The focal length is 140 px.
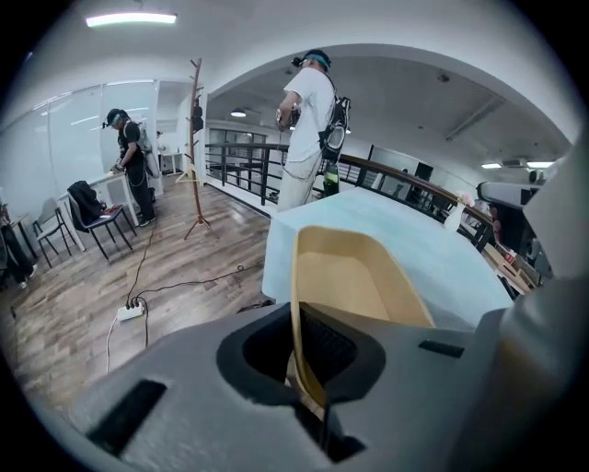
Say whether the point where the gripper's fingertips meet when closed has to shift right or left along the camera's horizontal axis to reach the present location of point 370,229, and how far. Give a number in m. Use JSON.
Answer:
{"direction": "right", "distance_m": 0.233}

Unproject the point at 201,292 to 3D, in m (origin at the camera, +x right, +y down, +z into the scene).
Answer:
(-0.660, 0.407, 0.850)

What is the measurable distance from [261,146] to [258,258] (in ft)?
4.850

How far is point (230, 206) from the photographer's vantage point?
2.048m

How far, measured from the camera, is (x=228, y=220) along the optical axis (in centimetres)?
171.5

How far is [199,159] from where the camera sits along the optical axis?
2513 millimetres

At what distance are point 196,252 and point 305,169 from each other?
1.190 m

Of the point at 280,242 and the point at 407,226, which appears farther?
the point at 407,226

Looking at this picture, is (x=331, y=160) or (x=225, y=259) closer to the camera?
(x=331, y=160)

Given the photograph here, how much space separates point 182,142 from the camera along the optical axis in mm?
2701

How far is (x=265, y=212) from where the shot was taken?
76.59 inches

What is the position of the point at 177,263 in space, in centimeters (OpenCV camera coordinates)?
(-101.2, 23.8, 99.5)

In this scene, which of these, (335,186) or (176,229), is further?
(176,229)

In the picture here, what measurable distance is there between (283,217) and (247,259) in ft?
3.190

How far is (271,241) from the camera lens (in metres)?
0.384

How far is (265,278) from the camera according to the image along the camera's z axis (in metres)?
0.462

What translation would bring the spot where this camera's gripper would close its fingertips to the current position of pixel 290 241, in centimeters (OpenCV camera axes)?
(-1.6, -4.0, 23.5)

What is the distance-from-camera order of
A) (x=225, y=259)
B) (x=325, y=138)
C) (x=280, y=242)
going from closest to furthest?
(x=280, y=242) → (x=325, y=138) → (x=225, y=259)

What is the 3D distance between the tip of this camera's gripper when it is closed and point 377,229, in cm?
41.1

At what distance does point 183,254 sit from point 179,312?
591 mm

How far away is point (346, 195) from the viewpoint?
701 millimetres

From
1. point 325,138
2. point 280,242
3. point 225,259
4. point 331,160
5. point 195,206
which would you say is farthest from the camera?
point 195,206

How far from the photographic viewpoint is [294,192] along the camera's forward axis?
3.059 feet

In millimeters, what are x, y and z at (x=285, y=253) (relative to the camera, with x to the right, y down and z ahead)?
(-21, 46, 368)

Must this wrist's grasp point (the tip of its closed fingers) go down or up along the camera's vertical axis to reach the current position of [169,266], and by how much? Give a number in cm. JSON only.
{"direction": "down", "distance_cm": 21.2}

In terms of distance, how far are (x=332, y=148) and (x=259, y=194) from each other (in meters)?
1.483

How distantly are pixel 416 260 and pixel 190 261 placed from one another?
1.452m
